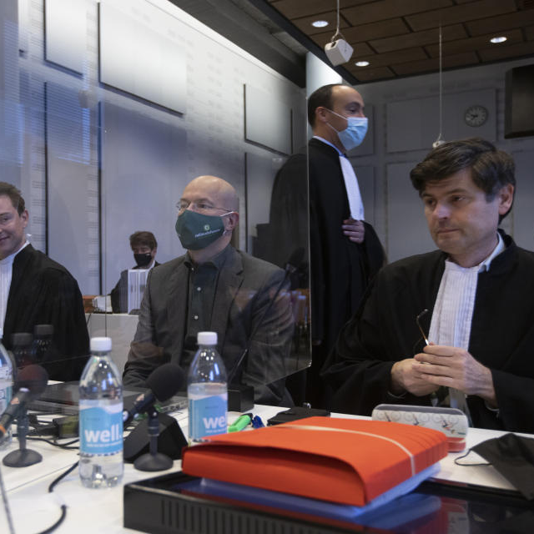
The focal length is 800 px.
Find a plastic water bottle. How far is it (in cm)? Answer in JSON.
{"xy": [101, 419], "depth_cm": 118.8}
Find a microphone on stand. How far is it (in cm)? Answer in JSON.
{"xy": [234, 385], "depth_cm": 179.1}
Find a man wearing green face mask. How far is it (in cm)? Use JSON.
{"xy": [215, 299], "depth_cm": 203.6}
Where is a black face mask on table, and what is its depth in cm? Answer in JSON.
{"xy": [525, 464], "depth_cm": 118.9}
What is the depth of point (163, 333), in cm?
197.3
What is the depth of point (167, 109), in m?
2.10
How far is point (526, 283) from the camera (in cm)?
181.6
